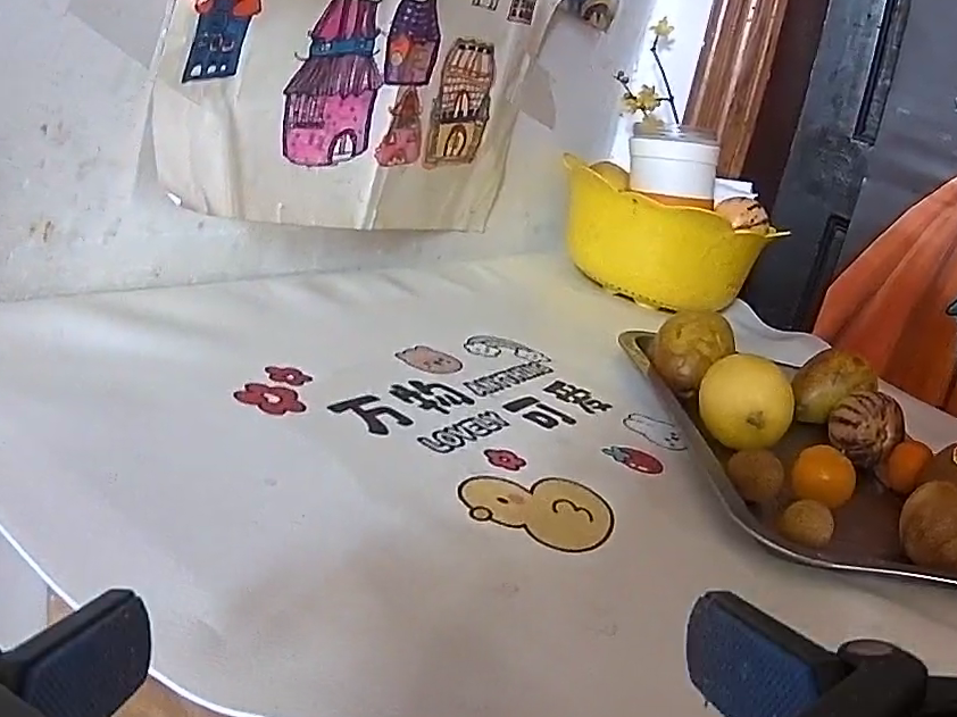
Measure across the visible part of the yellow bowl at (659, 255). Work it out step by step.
Actual size ≈ 17.0 cm
Edge pixels: (570, 212), (745, 280)
Apparent size = √((745 − 570)² + (280 − 212)²) = 188 px
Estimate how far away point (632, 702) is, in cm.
23.5
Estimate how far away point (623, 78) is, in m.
0.765
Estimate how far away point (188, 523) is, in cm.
26.8
